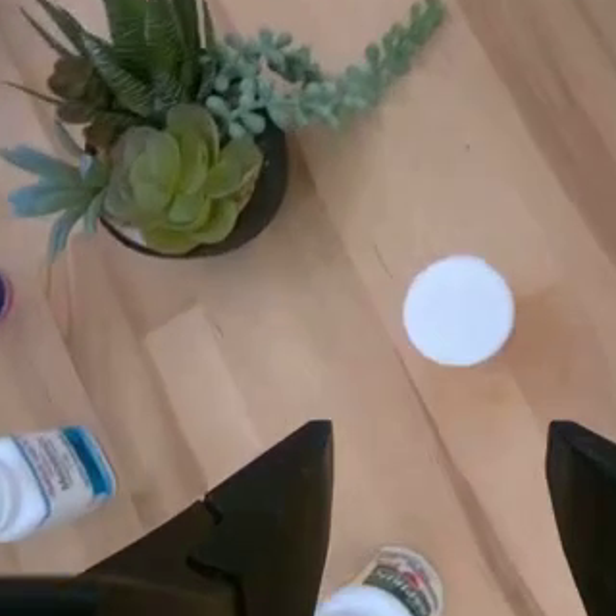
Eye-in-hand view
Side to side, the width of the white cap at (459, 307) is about 0.044 m.
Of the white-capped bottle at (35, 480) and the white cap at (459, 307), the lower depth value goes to the white cap.
